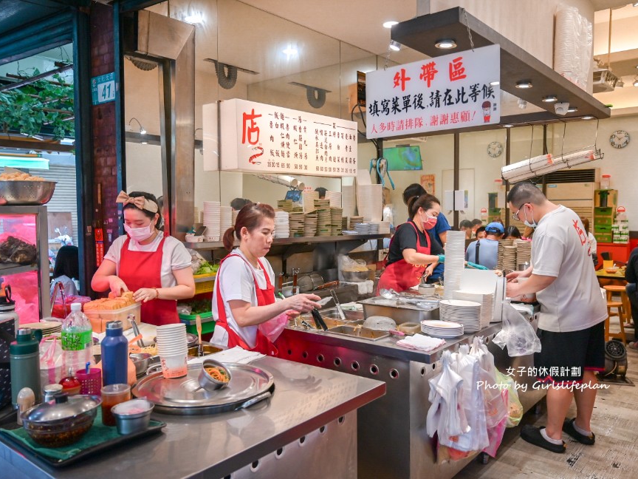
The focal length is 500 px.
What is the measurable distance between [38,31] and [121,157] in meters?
1.49

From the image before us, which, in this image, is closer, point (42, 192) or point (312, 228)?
point (42, 192)

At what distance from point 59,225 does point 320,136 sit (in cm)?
884

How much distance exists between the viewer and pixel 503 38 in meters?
3.10

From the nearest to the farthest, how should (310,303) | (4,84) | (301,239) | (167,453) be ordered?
1. (167,453)
2. (310,303)
3. (301,239)
4. (4,84)

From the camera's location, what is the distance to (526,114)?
18.6ft

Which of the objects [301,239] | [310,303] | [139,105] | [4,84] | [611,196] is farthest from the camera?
[611,196]

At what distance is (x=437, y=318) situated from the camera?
3.37m

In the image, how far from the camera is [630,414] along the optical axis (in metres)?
4.28

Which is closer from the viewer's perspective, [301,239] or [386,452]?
[386,452]

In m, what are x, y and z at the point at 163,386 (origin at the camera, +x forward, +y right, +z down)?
(1.78, -0.56, 0.52)

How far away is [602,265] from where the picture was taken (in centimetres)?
799

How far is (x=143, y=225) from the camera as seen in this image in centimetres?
321

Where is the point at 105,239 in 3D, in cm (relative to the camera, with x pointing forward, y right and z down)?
(406, -174, 0)

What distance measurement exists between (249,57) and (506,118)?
3.01m

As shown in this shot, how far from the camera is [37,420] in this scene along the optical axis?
1.31m

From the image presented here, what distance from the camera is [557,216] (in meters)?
3.44

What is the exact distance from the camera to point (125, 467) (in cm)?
130

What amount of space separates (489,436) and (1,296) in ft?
8.84

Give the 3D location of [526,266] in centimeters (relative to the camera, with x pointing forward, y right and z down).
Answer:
(534, 220, 29)

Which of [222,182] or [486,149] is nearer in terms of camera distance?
[222,182]

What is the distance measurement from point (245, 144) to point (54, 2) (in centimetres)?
179

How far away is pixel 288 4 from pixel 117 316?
3.96 metres
